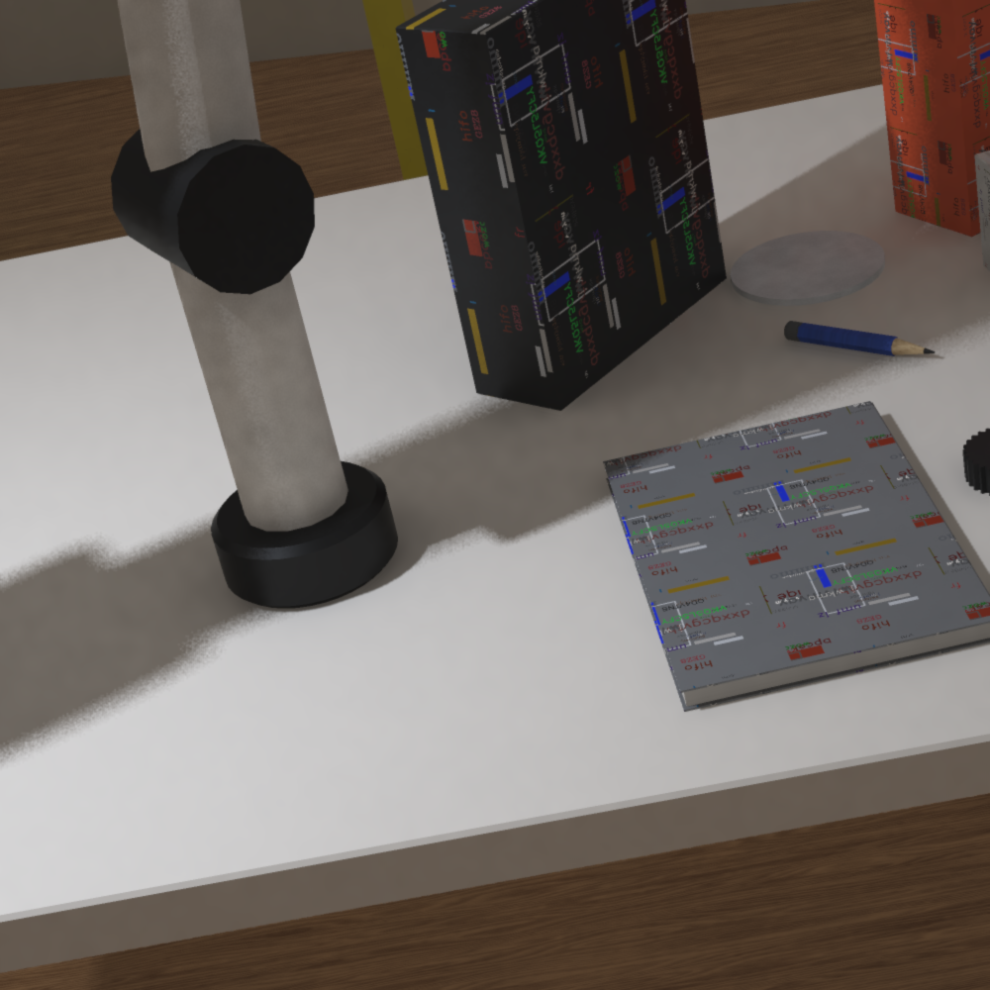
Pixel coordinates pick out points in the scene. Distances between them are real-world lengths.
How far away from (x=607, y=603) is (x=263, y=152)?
0.255 meters

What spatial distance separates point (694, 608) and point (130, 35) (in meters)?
0.347

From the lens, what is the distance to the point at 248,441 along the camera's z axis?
96.1cm

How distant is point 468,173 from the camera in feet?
3.474

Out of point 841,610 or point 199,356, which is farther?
point 199,356

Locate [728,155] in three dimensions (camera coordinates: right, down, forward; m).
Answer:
(0.155, -0.226, 1.369)

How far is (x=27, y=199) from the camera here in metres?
3.663

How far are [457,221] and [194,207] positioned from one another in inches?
9.02

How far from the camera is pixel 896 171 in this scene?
48.25 inches

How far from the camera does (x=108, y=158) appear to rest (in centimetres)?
376.6

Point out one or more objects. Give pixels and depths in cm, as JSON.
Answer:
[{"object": "box", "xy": [563, 181], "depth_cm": 107.1}]

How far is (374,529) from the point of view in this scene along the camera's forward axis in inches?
38.92

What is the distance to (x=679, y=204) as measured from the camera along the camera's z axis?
1.157 m

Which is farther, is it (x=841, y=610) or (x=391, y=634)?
(x=391, y=634)

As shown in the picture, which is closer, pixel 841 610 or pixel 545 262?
pixel 841 610

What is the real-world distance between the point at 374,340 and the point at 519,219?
20.2 centimetres

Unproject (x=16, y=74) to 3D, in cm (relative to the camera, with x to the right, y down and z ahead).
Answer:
(-98.8, -86.7, 424.4)

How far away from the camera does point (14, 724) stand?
95.1 cm
